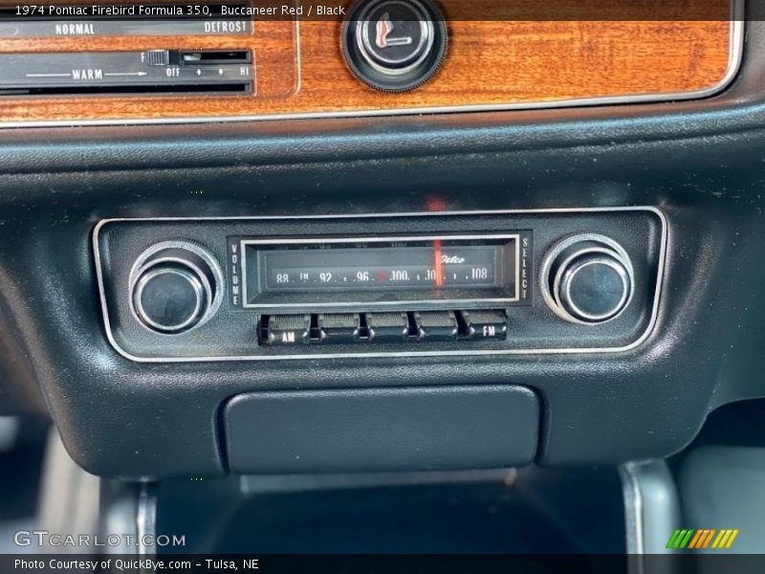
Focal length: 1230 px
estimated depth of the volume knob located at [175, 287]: 0.432 m.
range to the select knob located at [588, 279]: 0.435 m.
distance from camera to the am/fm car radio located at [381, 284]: 0.444 m.
